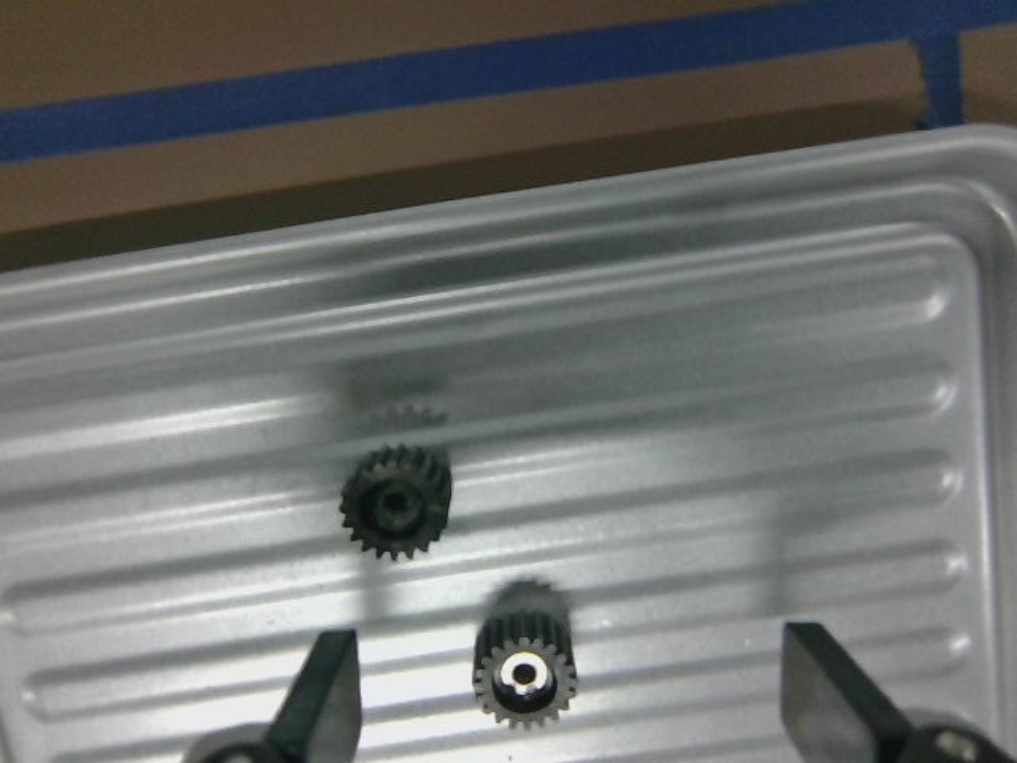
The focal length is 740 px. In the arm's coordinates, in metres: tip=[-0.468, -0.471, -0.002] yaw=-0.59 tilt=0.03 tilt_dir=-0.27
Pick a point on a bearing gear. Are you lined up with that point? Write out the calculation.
Bearing gear: pixel (525, 676)
Spot straight below the gripper: (566, 647)
Gap right in the picture ≈ -0.009 m
Gap up in the picture ≈ -0.001 m
Picture right, in the arm's axes = (cos(yaw), sin(yaw)) = (cos(-0.59), sin(-0.59)) = (0.831, -0.556)
Picture up, in the arm's axes = (-sin(yaw), cos(yaw)) = (0.556, 0.831)
Move = gap right * picture right + gap up * picture up = -0.009 * (0.831, -0.556) + (-0.001) * (0.556, 0.831) = (-0.008, 0.004) m
Goal = tip + move = (-0.468, -0.471) + (-0.008, 0.004) = (-0.476, -0.467) m
Distance to move = sqrt((-0.008)^2 + 0.004^2) = 0.009 m
Lined up (within 0.02 m)? 0.009 < 0.02, so yes
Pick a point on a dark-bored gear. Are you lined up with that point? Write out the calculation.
Dark-bored gear: pixel (394, 501)
Spot straight below the gripper: (566, 647)
Gap right in the picture ≈ -0.033 m
Gap up in the picture ≈ 0.037 m
Picture right, in the arm's axes = (cos(yaw), sin(yaw)) = (cos(-0.59), sin(-0.59)) = (0.831, -0.556)
Picture up, in the arm's axes = (-sin(yaw), cos(yaw)) = (0.556, 0.831)
Move = gap right * picture right + gap up * picture up = -0.033 * (0.831, -0.556) + 0.037 * (0.556, 0.831) = (-0.007, 0.049) m
Goal = tip + move = (-0.468, -0.471) + (-0.007, 0.049) = (-0.475, -0.422) m
Distance to move = sqrt((-0.007)^2 + 0.049^2) = 0.049 m
Lined up (within 0.02 m)? 0.049 >= 0.02, so no
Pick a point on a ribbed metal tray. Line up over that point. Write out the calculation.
Ribbed metal tray: pixel (715, 318)
Spot straight below the gripper: (566, 647)
Gap right in the picture ≈ 0.031 m
Gap up in the picture ≈ 0.070 m
Picture right, in the arm's axes = (cos(yaw), sin(yaw)) = (cos(-0.59), sin(-0.59)) = (0.831, -0.556)
Picture up, in the arm's axes = (-sin(yaw), cos(yaw)) = (0.556, 0.831)
Move = gap right * picture right + gap up * picture up = 0.031 * (0.831, -0.556) + 0.070 * (0.556, 0.831) = (0.065, 0.041) m
Goal = tip + move = (-0.468, -0.471) + (0.065, 0.041) = (-0.403, -0.430) m
Distance to move = sqrt(0.065^2 + 0.041^2) = 0.077 m
Lined up to begin with (within 0.02 m)? 0.077 >= 0.02, so no
